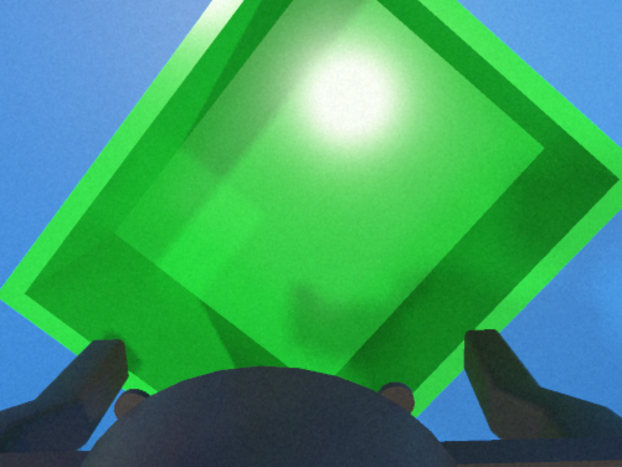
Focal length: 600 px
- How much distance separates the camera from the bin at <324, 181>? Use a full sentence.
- From the lens, the bin at <324, 181> is about 246 millimeters away.
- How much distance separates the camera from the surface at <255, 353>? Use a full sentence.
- From the lens, the surface at <255, 353> is about 259 millimeters away.
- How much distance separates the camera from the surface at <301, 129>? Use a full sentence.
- From the lens, the surface at <301, 129> is about 241 millimeters away.
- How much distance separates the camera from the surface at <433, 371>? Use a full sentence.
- From the lens, the surface at <433, 371> is about 188 millimeters away.
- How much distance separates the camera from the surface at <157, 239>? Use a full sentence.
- From the lens, the surface at <157, 239> is about 258 millimeters away.
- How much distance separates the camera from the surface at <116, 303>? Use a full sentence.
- From the lens, the surface at <116, 303> is about 219 millimeters away.
